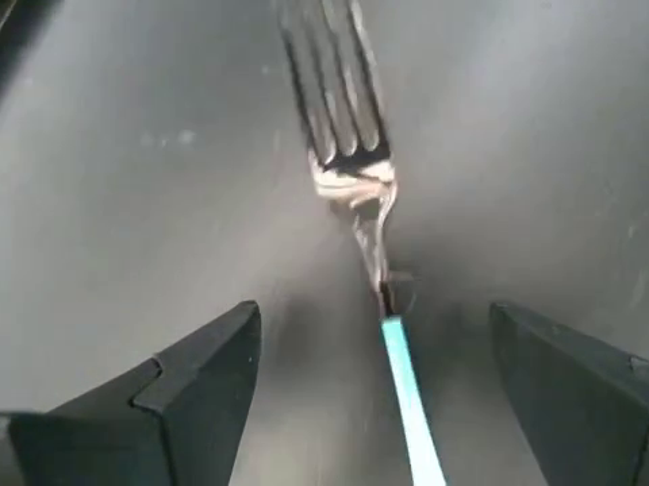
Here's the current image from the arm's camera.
| Image vertical correction to aim the jaws at the fork at (368, 243) | up |
| the fork at (368, 243) camera distance | 11.3 cm |
